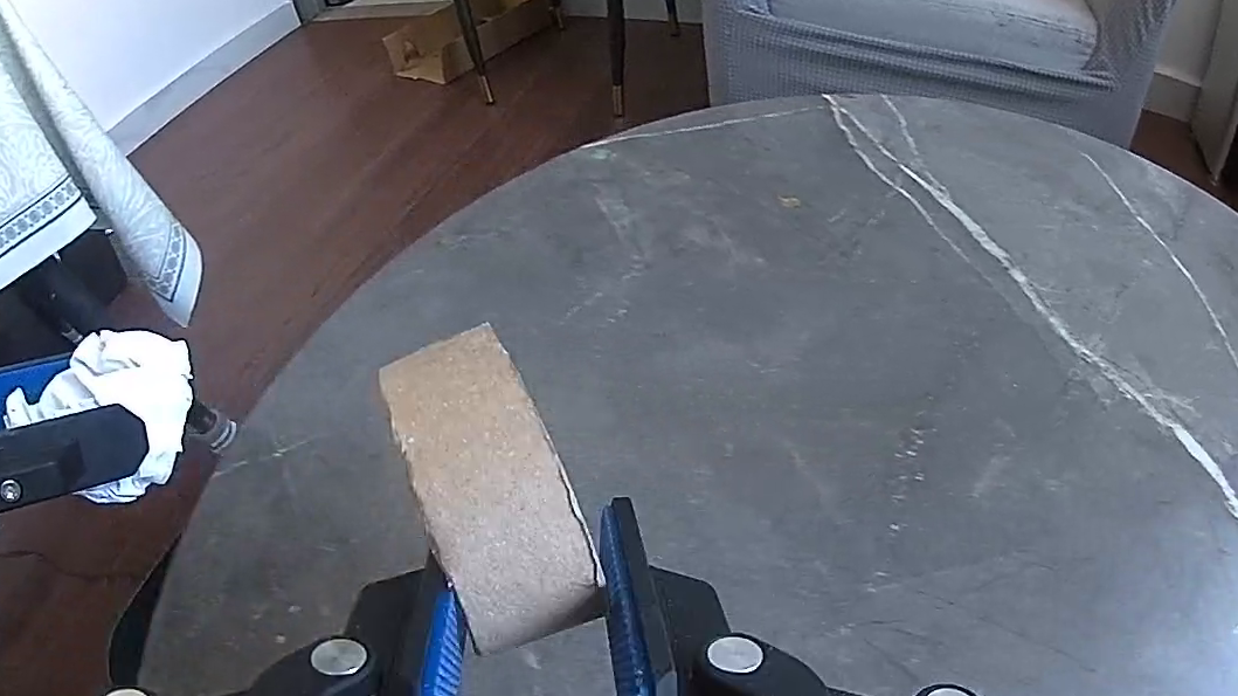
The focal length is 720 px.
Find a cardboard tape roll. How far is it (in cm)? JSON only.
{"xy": [500, 512], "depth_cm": 9.6}
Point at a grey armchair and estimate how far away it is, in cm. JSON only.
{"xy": [806, 0], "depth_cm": 85.1}
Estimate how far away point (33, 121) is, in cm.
47.6
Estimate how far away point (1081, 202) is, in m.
0.23
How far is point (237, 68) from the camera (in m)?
2.02
